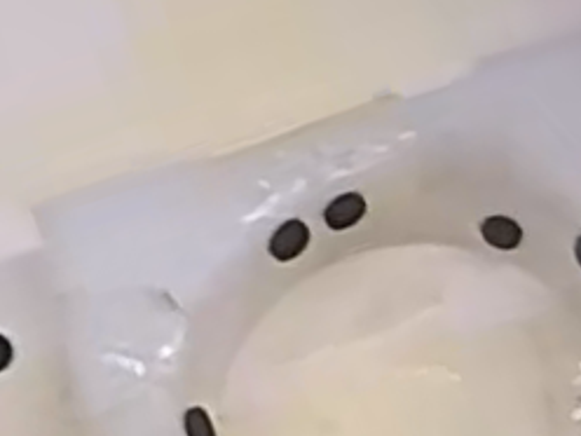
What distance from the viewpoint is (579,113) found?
13.83 inches

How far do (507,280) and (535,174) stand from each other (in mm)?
34

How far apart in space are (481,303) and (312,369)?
4.4cm

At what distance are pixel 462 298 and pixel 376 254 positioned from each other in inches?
0.95

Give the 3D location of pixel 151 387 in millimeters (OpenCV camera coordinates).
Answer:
(-30, 37, 327)

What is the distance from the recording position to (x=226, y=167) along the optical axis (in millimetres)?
348

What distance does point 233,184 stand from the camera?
346mm

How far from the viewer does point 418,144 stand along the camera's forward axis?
1.149 ft

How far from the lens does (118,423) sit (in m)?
0.325

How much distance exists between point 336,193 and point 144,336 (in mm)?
56

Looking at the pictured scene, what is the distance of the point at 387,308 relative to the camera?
0.372 metres

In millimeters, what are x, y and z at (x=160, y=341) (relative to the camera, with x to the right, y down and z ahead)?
(-28, 27, 331)

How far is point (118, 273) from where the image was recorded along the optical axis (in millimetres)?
335

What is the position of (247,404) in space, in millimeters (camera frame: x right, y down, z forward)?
(-10, 44, 358)

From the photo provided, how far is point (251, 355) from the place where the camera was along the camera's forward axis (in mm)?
363

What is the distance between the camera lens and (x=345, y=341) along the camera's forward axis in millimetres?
368
